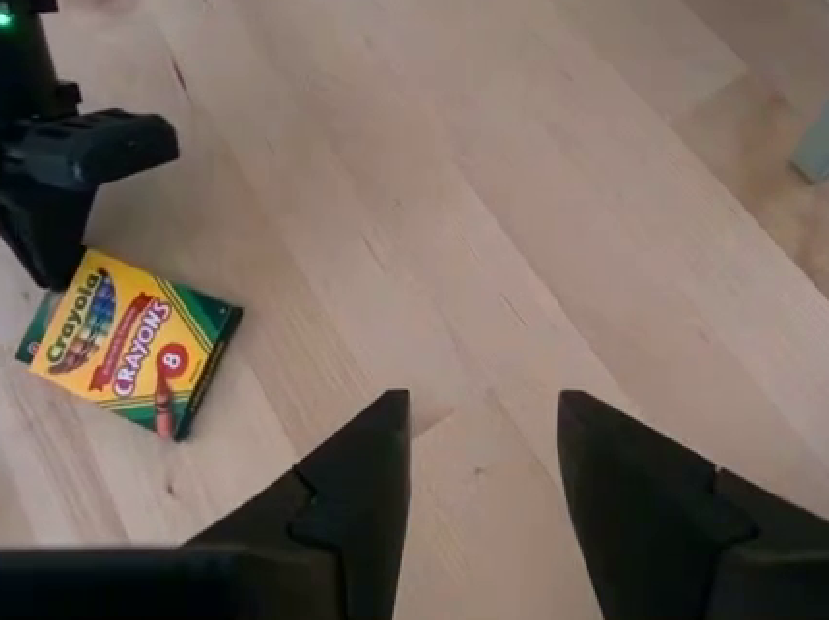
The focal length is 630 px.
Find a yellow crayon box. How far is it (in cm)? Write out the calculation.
Position in the image: (128, 337)
Edge pixels: (98, 403), (155, 276)
Span in pixels = √((155 − 98)² + (403 − 276)²) = 139 px
Physical span ≈ 7.0 cm
Depth = focal length × physical span ÷ span in pixels = 630 × 7.0 ÷ 139 = 31.7 cm
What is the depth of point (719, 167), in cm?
28.9
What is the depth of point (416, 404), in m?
0.291
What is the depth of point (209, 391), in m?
0.314
